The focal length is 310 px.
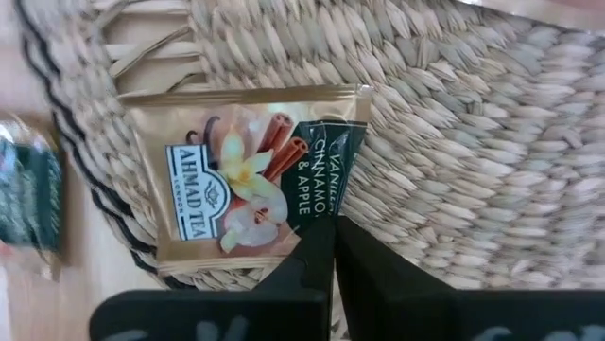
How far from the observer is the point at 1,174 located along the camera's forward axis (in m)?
0.117

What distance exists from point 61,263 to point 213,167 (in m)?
0.084

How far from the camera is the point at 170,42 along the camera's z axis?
104 mm

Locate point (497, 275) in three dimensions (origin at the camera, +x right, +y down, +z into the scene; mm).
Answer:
(69, 37, 108)

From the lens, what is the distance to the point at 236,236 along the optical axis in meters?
0.104

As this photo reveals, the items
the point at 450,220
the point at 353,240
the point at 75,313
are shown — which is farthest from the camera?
the point at 75,313

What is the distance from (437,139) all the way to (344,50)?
0.140ft

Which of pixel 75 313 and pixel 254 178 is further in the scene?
pixel 75 313

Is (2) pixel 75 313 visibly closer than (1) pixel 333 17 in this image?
No

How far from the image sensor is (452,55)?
9.8cm

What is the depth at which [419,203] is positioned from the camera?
107 mm

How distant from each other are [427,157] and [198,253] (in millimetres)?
84

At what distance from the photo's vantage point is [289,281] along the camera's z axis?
6.1 cm

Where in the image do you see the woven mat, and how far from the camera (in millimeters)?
(473, 142), 101 millimeters

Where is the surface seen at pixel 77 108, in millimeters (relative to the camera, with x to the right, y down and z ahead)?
(-83, -23, 111)

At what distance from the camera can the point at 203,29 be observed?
0.103m

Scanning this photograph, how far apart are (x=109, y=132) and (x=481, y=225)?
136 millimetres

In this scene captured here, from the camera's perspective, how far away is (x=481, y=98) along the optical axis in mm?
99
